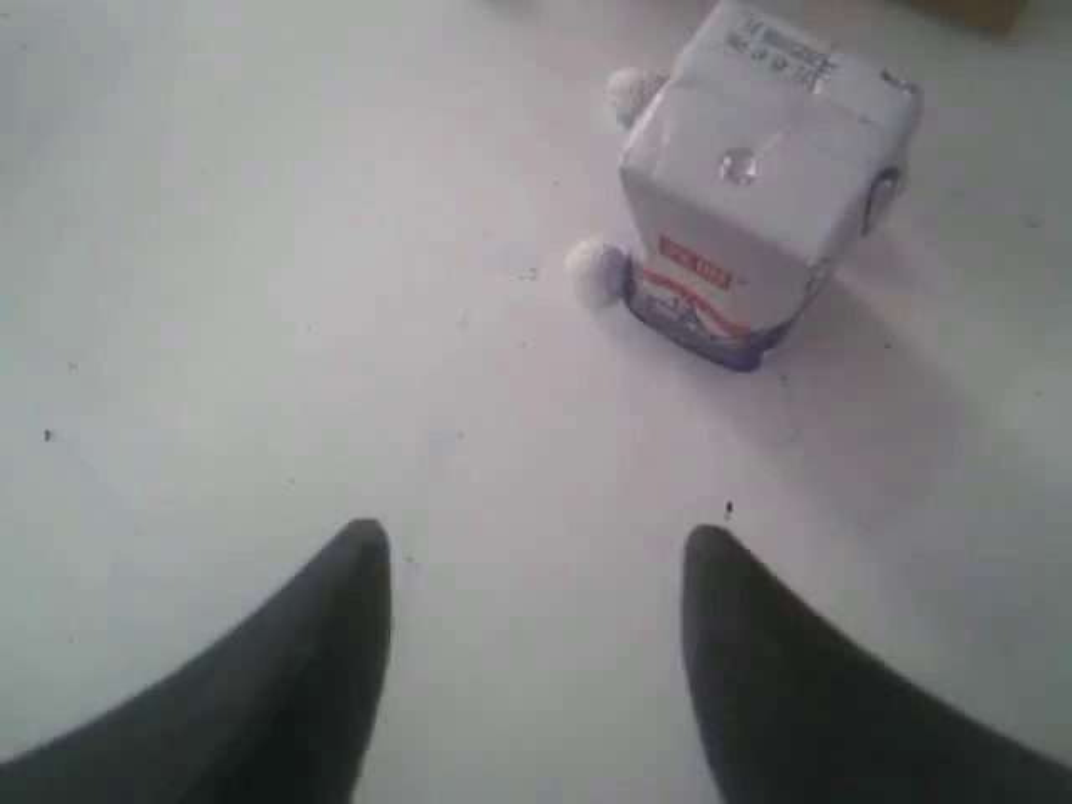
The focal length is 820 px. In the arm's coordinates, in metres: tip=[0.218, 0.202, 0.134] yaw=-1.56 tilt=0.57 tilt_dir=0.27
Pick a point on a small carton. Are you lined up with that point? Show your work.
Small carton: pixel (754, 200)
Going straight down, the gripper lands at: (593, 555)
Error right in the picture ≈ 0.037 m
Error up in the picture ≈ 0.066 m
Picture right, in the arm's axes = (cos(yaw), sin(yaw)) = (cos(-1.56), sin(-1.56)) = (0.011, -1.000)
Picture up, in the arm's axes = (-sin(yaw), cos(yaw)) = (1.000, 0.011)
Move = error right × picture right + error up × picture up = 0.037 × (0.011, -1.000) + 0.066 × (1.000, 0.011) = (0.066, -0.036) m
New position = tip + move = (0.218, 0.202) + (0.066, -0.036) = (0.284, 0.166) m
Distance to move = √(0.066² + (-0.036)²) = 0.075 m
Lined up (within 0.02 m)? 0.075 ≥ 0.02, so no
